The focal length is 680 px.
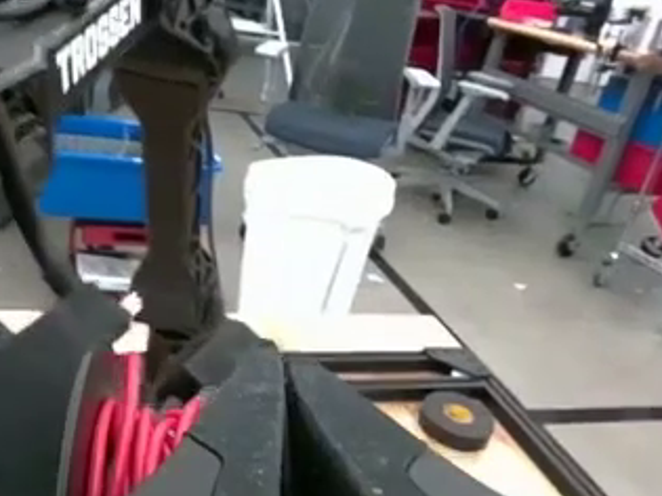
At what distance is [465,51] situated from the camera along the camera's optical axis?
13.662ft

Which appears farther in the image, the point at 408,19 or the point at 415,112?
the point at 415,112

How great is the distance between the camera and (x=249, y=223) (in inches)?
76.58

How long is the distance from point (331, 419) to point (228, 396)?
14 mm

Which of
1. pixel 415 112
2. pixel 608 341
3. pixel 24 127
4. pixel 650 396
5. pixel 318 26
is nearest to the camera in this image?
pixel 24 127

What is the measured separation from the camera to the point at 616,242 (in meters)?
3.615

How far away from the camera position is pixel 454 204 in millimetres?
4048

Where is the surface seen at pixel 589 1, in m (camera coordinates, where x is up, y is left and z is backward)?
(1.444, -1.484, -4.313)

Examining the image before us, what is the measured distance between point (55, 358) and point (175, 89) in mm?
331

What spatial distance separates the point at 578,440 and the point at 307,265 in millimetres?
998

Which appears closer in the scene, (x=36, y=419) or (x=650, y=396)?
(x=36, y=419)

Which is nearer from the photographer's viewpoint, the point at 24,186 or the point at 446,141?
the point at 24,186

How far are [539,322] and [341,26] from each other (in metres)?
1.516

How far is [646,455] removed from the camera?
220.2 cm

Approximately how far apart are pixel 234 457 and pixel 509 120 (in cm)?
434.3

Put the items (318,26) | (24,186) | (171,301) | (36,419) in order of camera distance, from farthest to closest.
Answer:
1. (318,26)
2. (171,301)
3. (24,186)
4. (36,419)

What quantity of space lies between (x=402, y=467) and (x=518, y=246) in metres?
3.655

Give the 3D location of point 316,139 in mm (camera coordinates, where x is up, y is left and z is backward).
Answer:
(438, 70, -2811)

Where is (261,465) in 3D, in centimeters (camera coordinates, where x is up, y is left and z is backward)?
(-2.2, 0.7, -6.8)

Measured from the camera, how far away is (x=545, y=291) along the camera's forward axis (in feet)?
10.427

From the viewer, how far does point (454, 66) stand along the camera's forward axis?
402.0 cm

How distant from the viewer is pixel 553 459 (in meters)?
0.731

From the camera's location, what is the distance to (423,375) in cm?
82.4
